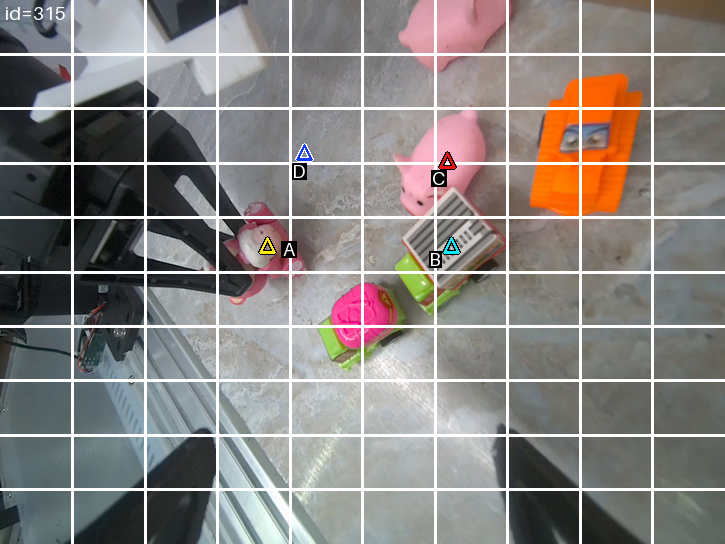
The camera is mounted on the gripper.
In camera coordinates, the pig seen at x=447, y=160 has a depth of thirteen centimetres.
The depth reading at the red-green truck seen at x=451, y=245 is twelve centimetres.
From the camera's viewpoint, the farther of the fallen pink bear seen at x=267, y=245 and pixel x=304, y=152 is pixel x=304, y=152.
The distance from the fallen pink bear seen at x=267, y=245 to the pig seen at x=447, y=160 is ten centimetres.
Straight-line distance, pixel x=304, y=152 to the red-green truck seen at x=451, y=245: fourteen centimetres.
